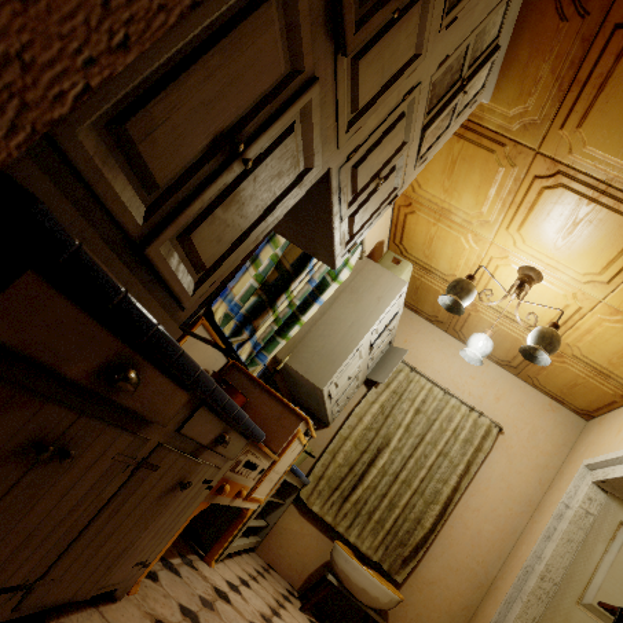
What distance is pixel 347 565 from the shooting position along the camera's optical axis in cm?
327

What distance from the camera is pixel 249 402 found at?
8.40 ft

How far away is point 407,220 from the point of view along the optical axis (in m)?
3.74

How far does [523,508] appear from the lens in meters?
3.91

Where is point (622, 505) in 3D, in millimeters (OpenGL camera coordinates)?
(2288, -1435, -3114)

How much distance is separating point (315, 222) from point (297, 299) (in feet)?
4.01

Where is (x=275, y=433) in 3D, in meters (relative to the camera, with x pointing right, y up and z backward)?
(-0.20, -0.71, -2.46)

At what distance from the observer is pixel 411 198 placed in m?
3.50

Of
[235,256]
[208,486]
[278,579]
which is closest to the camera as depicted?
[235,256]

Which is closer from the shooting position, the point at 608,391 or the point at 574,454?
the point at 608,391

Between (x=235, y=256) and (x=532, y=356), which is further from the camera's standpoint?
(x=532, y=356)

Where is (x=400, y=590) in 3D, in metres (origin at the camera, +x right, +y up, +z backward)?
(0.79, -2.48, -3.69)

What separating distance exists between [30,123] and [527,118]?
2547mm

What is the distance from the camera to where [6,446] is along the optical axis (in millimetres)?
701

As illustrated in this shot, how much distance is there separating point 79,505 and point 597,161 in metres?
2.70

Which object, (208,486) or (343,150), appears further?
(208,486)

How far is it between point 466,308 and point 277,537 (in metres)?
2.79

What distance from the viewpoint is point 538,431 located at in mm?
4207

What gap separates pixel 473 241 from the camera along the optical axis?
3390 millimetres

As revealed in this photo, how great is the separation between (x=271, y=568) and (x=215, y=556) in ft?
4.63

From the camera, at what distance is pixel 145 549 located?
1466 millimetres

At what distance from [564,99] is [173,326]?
2182 millimetres

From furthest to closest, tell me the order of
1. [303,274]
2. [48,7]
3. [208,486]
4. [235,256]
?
[303,274] > [208,486] > [235,256] > [48,7]
